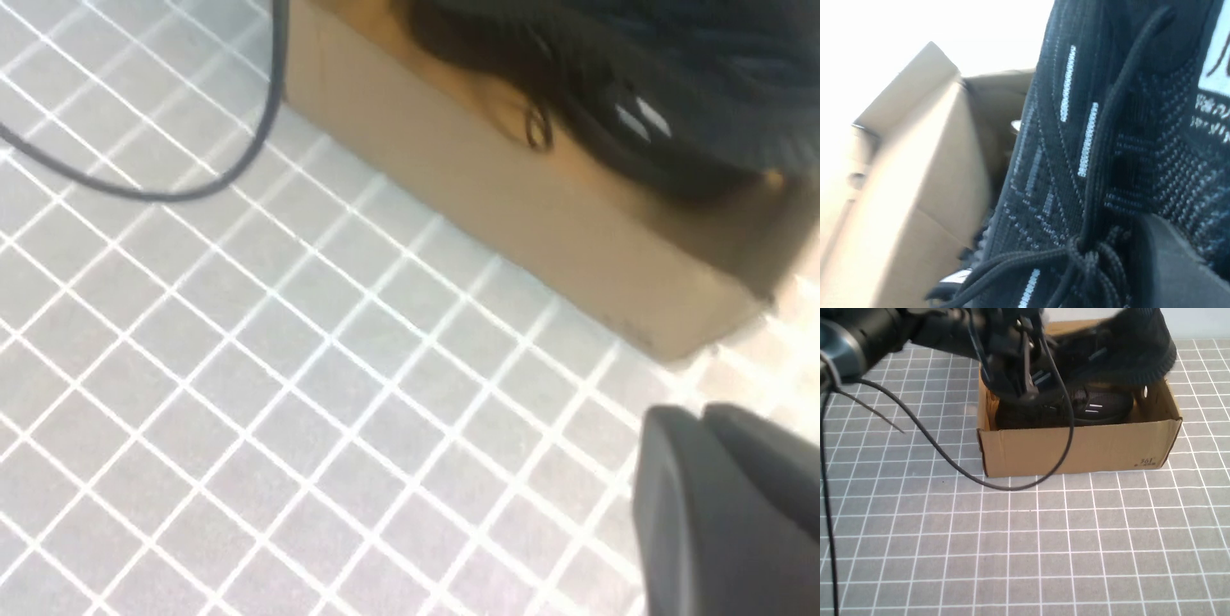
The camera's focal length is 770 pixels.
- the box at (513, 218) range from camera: 45 cm
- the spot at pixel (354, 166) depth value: 52 cm
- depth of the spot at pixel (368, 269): 50 cm
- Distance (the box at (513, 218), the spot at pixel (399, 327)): 10 cm
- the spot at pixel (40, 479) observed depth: 44 cm
